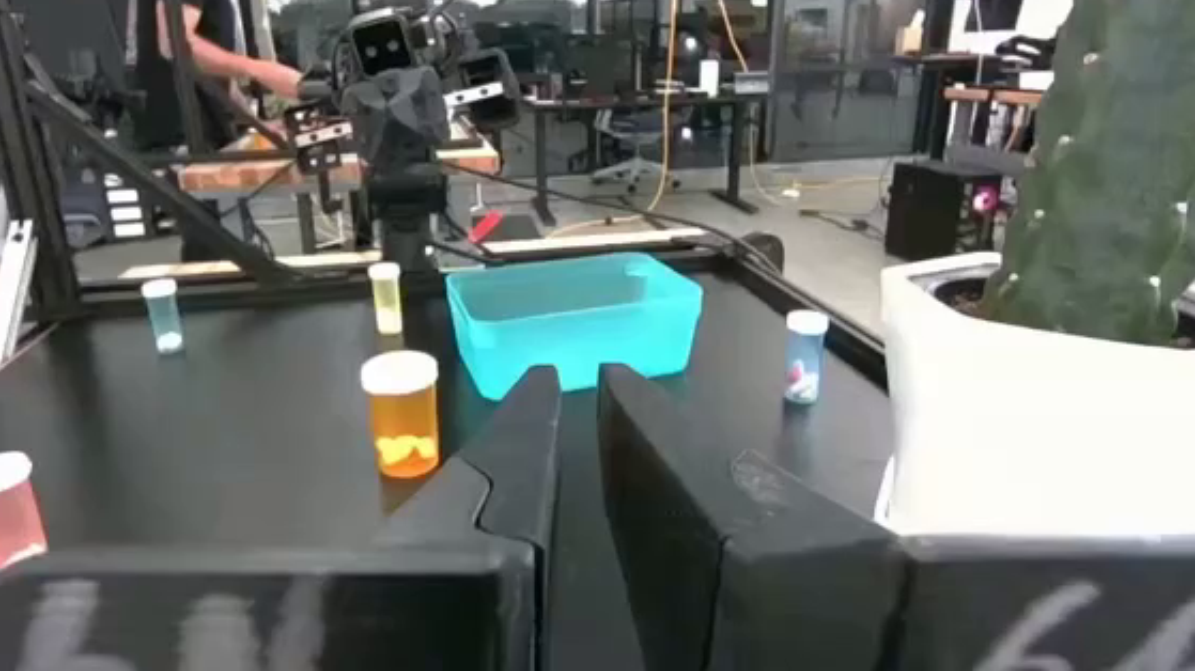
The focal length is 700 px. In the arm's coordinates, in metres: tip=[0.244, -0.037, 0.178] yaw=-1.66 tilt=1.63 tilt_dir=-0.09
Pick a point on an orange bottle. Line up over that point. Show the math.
Orange bottle: at (402, 411)
Where the gripper would land: below the image
Gap right in the image ≈ -0.083 m
Gap up in the image ≈ 0.267 m
Image right, in the arm's axes = (cos(yaw), sin(yaw)) = (cos(-1.66), sin(-1.66)) = (-0.089, -0.996)
Image up, in the arm's axes = (-sin(yaw), cos(yaw)) = (0.996, -0.089)
Move = gap right × image right + gap up × image up = -0.083 × (-0.089, -0.996) + 0.267 × (0.996, -0.089) = (0.273, 0.059) m
Goal = tip + move = (0.244, -0.037) + (0.273, 0.059) = (0.517, 0.022) m
Length of the move = √(0.273² + 0.059²) = 0.279 m
Already lined up (within 0.02 m)? 0.279 ≥ 0.02, so no
